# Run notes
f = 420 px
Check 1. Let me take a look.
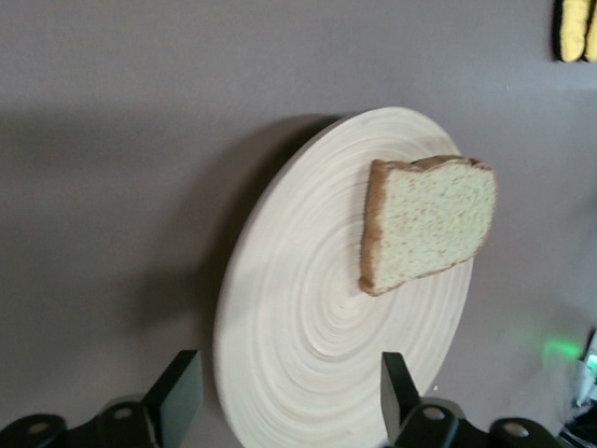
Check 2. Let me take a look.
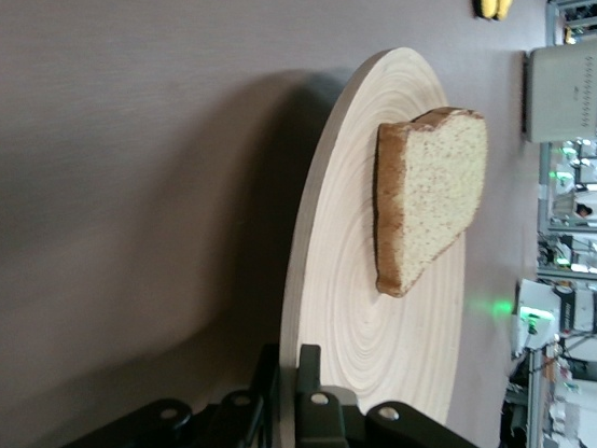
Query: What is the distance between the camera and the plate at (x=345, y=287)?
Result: It's roughly 22.8 cm from the lens.
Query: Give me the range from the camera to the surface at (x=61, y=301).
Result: The depth is 13.1 cm.
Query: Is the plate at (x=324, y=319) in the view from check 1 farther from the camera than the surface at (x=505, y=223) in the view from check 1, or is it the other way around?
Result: I'd go with the surface at (x=505, y=223) in the view from check 1.
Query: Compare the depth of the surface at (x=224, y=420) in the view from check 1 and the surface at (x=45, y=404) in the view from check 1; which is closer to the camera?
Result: It looks like the surface at (x=45, y=404) in the view from check 1 is nearer.
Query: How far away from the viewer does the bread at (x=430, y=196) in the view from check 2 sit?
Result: Depth: 26.2 cm.
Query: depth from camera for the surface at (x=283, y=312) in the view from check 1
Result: The depth is 30.4 cm.
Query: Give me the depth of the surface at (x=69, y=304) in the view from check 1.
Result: The depth is 22.6 cm.
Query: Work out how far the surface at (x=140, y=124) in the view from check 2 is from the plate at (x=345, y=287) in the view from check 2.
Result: Around 13.3 cm.
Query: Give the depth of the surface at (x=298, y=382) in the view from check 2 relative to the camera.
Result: Around 13.1 cm.
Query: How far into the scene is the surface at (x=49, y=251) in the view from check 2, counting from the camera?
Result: 12.8 cm or so.
